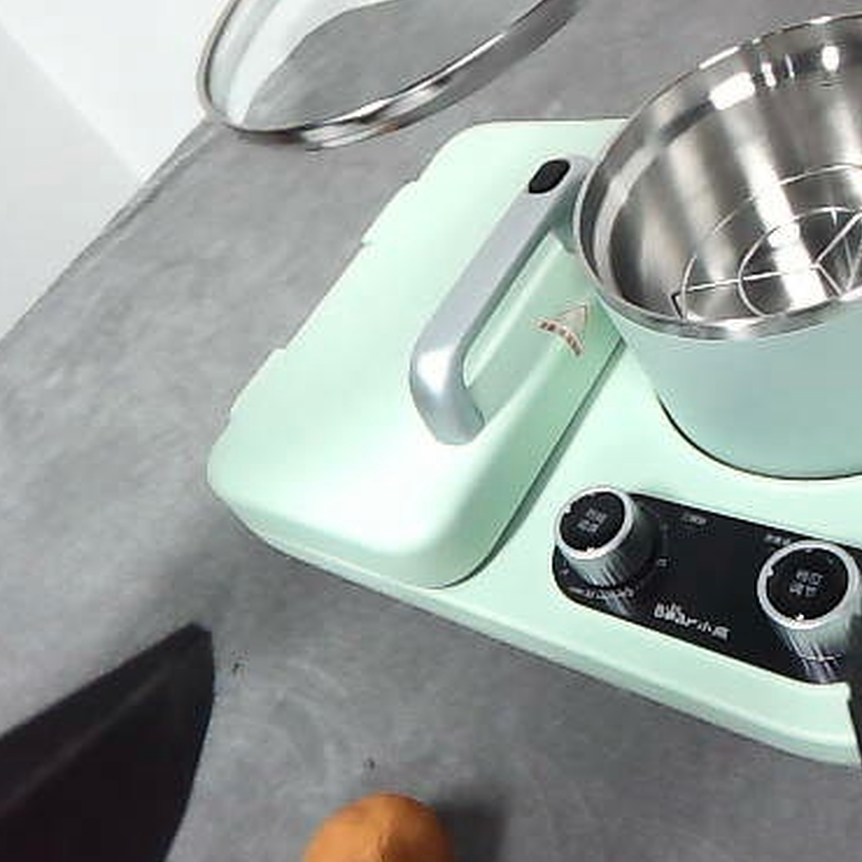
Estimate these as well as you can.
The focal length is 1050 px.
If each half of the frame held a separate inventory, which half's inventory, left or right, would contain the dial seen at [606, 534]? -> right
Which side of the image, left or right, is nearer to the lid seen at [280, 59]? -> left
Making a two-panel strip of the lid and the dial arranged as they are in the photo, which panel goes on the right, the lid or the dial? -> the dial
